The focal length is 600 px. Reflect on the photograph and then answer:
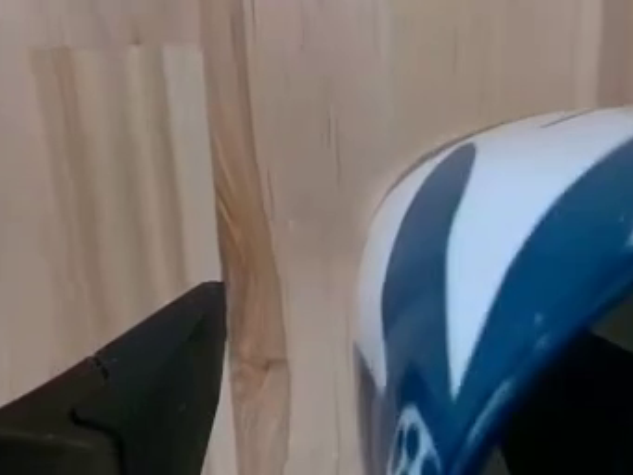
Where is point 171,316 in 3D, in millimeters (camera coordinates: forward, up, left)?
(89, -12, 21)

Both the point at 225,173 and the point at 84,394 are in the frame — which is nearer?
the point at 84,394

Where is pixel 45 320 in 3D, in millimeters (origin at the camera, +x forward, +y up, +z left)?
(153, -21, 69)

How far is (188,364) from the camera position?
81mm

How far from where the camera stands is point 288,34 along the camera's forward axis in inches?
5.43

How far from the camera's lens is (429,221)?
0.080m

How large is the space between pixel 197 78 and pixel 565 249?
0.109 meters

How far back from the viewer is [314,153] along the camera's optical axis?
0.145 metres

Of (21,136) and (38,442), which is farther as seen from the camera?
(21,136)

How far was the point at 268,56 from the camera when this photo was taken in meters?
0.139

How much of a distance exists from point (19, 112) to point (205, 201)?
0.049m

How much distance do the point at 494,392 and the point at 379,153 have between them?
0.340 ft

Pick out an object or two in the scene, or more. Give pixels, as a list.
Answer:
- blue-patterned mug (632,294)

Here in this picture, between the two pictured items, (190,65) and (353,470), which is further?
(353,470)

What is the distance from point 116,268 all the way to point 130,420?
0.095 metres

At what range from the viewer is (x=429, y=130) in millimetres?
145

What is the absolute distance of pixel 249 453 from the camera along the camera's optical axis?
16.5 cm

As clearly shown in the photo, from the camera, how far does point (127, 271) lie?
0.495 ft
